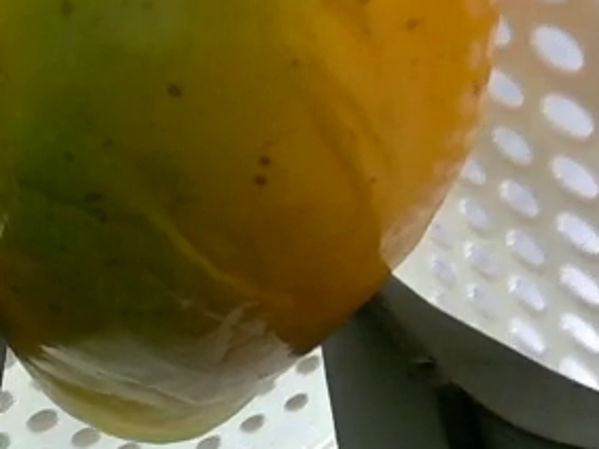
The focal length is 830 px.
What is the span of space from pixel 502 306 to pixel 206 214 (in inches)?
3.81

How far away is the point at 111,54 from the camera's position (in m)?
0.075

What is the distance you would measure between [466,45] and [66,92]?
42 millimetres

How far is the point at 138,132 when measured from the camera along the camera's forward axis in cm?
7.8

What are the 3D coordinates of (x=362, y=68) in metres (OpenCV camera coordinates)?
(0.006, -0.015, 0.081)

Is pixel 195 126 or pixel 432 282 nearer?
pixel 195 126

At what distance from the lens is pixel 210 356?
0.096m

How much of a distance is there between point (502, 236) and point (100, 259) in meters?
0.087

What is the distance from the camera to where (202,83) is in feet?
0.250

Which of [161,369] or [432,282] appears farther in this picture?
[432,282]

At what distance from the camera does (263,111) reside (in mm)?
78

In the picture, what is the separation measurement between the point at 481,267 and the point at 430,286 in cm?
2.4

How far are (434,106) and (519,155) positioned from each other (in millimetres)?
49

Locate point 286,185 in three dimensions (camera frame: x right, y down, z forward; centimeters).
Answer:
(-0.1, -0.4, 8.2)

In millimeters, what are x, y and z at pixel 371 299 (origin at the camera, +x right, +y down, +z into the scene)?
(9, 10, 115)

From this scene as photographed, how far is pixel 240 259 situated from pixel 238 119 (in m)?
0.015

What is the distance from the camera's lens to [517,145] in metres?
0.133

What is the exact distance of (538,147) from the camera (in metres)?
0.129

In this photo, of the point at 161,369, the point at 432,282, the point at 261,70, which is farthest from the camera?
the point at 432,282

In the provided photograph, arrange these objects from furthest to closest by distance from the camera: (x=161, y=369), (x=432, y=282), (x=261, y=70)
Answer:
(x=432, y=282) > (x=161, y=369) > (x=261, y=70)

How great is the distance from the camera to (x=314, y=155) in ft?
0.268

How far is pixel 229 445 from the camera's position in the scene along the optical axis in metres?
0.209

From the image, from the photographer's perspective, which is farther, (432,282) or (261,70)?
(432,282)
